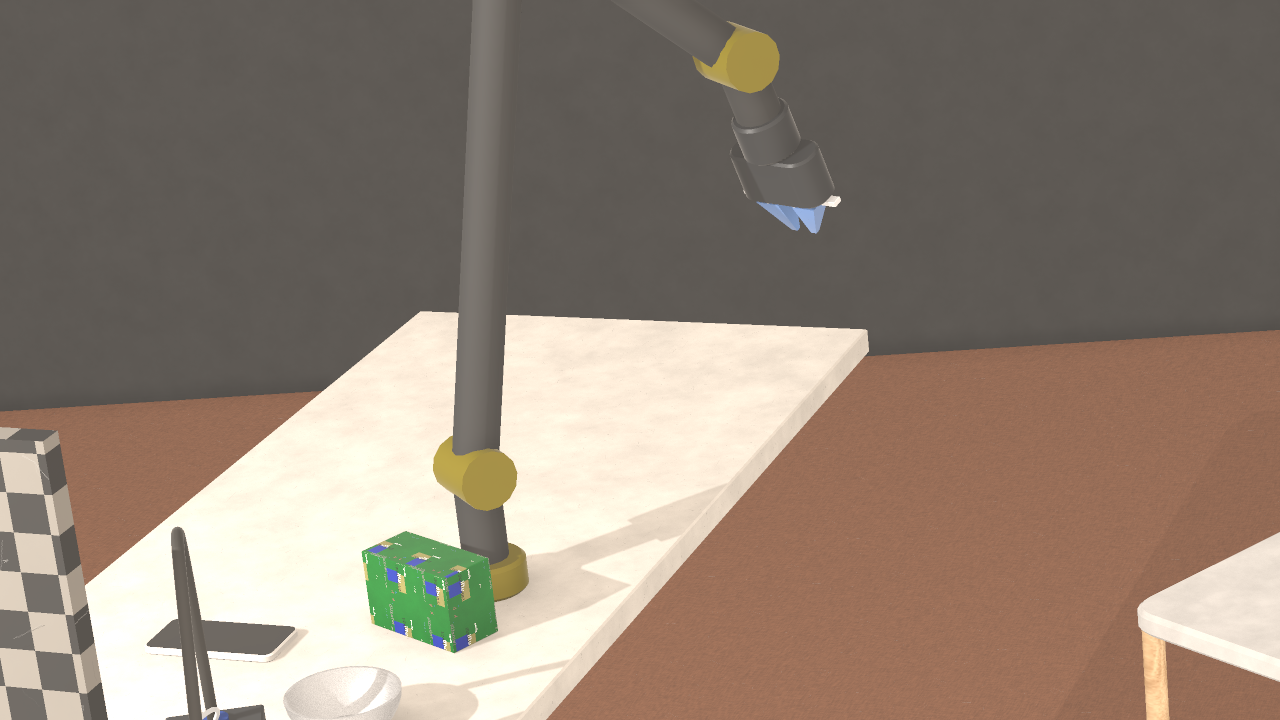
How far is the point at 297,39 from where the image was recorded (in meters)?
6.303

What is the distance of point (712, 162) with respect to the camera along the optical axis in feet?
20.722

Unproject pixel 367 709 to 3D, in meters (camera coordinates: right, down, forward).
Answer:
(-0.252, 0.323, 3.171)

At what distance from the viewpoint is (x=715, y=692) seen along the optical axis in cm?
515.8

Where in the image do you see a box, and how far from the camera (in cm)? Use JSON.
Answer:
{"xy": [430, 591], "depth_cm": 327.9}

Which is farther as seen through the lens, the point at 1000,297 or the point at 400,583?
the point at 1000,297

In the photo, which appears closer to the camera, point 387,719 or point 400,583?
point 387,719

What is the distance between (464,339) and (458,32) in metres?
3.008

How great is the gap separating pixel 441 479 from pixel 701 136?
2983mm

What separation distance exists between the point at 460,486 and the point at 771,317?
311.1 cm

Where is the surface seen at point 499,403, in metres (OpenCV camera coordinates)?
(-0.137, 0.043, 3.349)

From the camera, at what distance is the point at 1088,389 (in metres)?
6.153

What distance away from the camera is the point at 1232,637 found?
411.0cm

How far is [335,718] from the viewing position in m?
3.083

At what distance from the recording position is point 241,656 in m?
3.314

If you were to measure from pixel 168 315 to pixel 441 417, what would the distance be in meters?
2.733

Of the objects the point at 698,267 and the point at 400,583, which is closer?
the point at 400,583

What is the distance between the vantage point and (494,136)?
326.4cm
